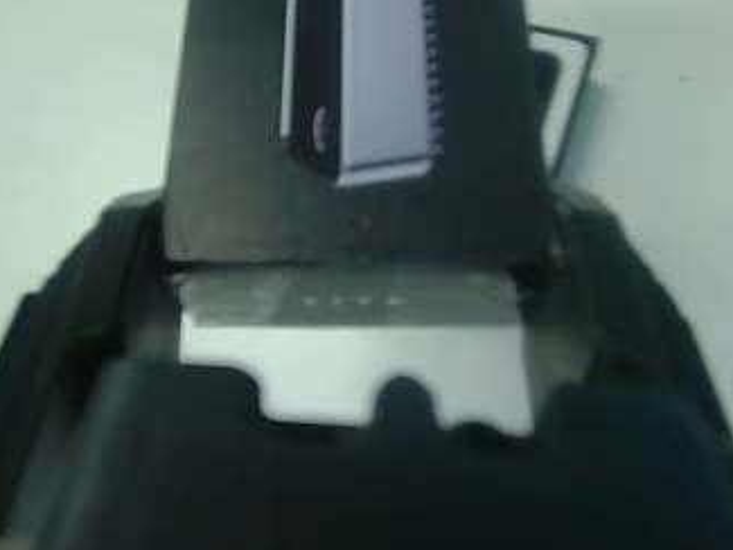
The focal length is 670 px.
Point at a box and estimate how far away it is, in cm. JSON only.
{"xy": [357, 120], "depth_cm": 9.9}
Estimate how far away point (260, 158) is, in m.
0.10
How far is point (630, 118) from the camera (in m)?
0.25
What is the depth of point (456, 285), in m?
0.10
